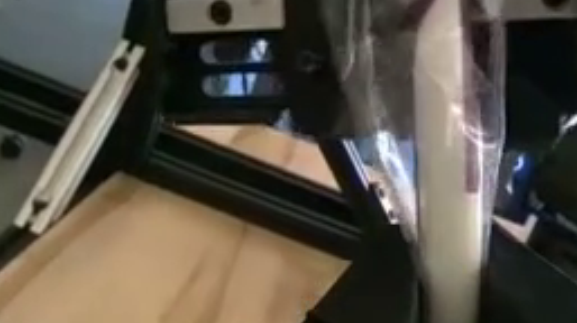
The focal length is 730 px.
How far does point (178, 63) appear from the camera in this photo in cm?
19.5

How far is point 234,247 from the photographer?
558 millimetres

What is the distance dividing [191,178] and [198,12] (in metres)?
0.42

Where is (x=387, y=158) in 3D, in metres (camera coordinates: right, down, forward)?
(0.013, 0.000, 0.092)

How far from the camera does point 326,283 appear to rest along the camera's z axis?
55.3cm

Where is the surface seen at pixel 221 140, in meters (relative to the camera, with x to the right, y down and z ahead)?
(-0.059, -0.020, 0.687)

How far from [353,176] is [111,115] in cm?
18.5

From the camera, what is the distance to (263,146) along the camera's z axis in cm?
70.3

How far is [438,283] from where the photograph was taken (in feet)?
0.28

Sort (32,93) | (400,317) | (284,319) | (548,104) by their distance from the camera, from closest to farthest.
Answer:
1. (400,317)
2. (548,104)
3. (284,319)
4. (32,93)

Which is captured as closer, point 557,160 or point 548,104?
point 548,104

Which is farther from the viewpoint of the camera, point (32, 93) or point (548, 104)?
point (32, 93)

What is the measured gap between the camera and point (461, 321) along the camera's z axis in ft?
0.28

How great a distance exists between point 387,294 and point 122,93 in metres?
0.50

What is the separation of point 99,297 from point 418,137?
1.355 feet

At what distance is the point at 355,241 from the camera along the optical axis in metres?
0.58

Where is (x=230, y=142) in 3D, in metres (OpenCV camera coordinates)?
(-0.052, -0.018, 0.695)

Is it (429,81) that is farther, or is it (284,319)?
(284,319)

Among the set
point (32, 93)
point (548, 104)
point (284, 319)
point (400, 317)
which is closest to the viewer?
point (400, 317)

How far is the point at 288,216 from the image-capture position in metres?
0.59

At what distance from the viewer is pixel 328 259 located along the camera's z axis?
0.58 m

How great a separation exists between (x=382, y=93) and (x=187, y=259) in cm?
45.3

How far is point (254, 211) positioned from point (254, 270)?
65 millimetres
